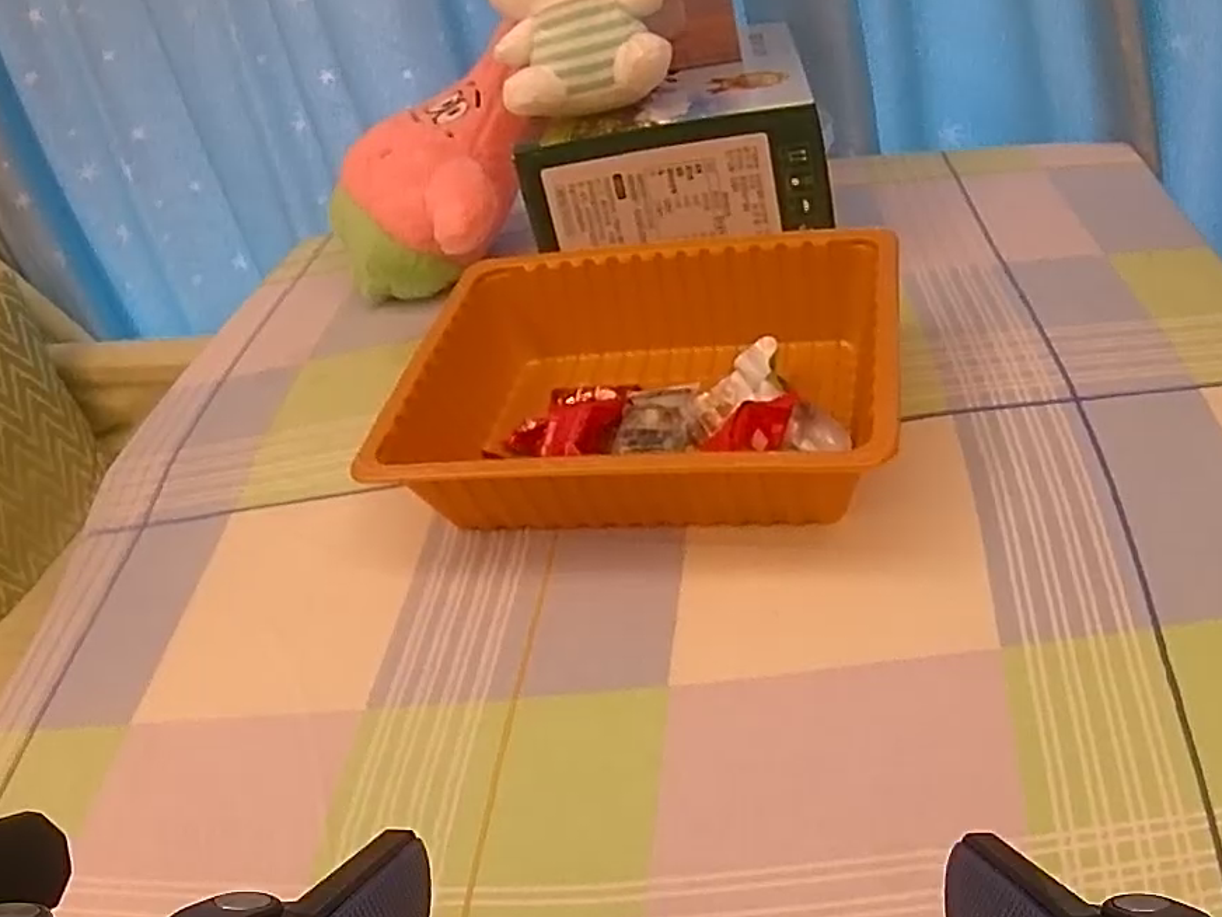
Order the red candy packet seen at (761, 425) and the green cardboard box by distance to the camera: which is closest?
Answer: the red candy packet
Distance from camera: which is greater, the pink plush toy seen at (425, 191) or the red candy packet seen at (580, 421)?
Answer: the pink plush toy
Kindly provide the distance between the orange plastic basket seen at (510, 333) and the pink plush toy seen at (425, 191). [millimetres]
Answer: approx. 163 mm
